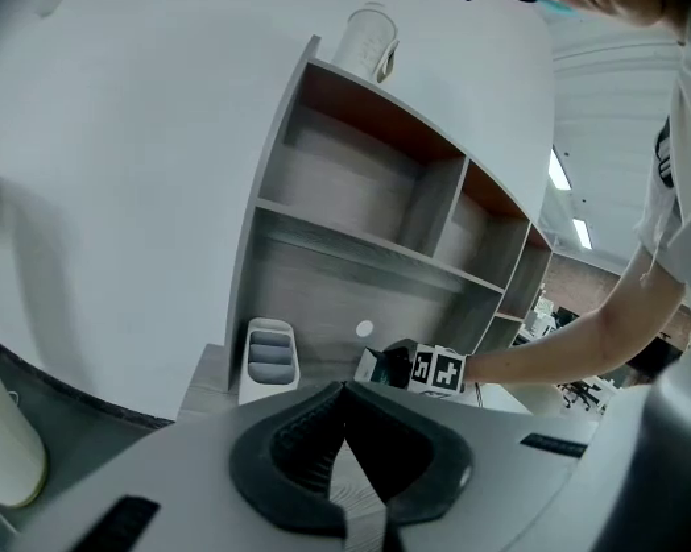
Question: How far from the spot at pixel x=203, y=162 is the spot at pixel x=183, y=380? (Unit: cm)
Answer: Roughly 53.5 centimeters

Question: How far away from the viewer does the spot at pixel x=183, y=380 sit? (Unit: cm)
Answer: Roughly 40.2 centimeters

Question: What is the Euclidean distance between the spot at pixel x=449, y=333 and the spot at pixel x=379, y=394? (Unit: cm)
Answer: Roughly 61.4 centimeters

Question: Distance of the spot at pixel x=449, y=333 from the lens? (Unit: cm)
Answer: Roughly 59.6 centimeters

